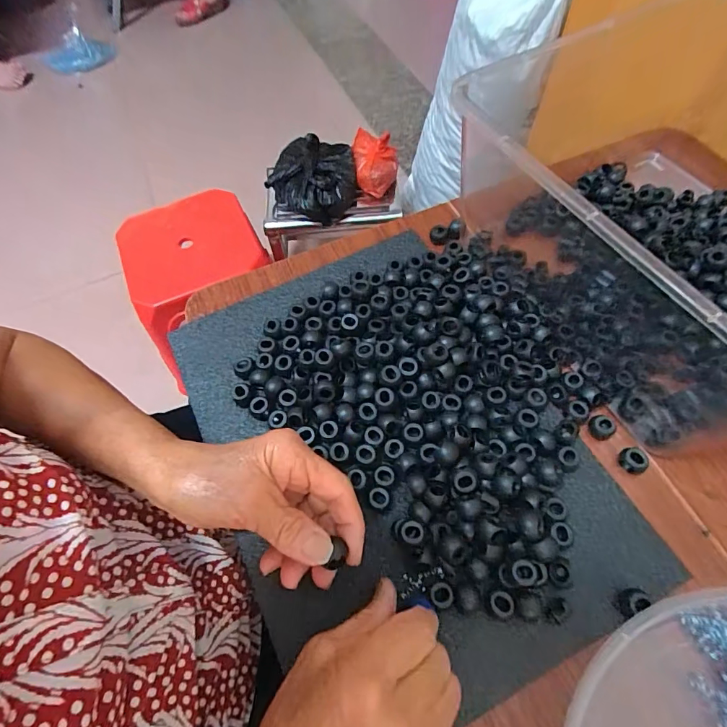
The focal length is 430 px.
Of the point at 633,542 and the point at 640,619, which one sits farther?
the point at 633,542

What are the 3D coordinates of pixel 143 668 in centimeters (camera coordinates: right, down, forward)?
(-13.3, 18.3, 25.5)

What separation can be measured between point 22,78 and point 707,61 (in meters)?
2.20

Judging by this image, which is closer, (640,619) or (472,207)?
(640,619)

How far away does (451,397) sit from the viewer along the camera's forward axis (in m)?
0.33

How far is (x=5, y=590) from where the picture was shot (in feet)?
0.67

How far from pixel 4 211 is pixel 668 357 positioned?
2.39 metres

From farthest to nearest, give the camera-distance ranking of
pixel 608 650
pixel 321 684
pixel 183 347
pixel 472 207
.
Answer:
pixel 472 207 → pixel 183 347 → pixel 608 650 → pixel 321 684

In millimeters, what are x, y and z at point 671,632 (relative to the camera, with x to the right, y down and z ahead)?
(183, 161, 266)

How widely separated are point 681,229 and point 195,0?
7.497 ft

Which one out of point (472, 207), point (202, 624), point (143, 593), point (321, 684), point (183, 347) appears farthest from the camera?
point (472, 207)

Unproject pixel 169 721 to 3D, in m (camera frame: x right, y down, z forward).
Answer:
(-0.125, 0.230, 0.274)

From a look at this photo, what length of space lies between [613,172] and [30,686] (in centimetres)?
58.3

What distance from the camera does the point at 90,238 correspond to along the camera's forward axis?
1.95 meters

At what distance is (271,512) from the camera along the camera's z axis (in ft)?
0.77

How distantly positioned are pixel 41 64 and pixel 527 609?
7.619 ft

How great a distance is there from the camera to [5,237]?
172.3 centimetres

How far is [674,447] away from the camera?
31.6cm

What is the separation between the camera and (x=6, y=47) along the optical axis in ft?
5.37

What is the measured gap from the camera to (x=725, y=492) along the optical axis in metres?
0.30

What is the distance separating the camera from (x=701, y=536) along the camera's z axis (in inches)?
11.63

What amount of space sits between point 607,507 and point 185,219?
0.81 metres
